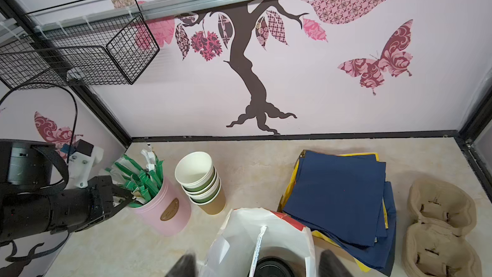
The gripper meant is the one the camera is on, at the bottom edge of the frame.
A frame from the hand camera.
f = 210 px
The straws at (140, 177) — how far ahead of the fingertips along the approach axis? (in centimetres) Roughly is fine.
Answer: Approximately 31 centimetres.
can u tell if the straws at (140, 177) is left or right of gripper
Answer: For the straws at (140, 177), it's left.
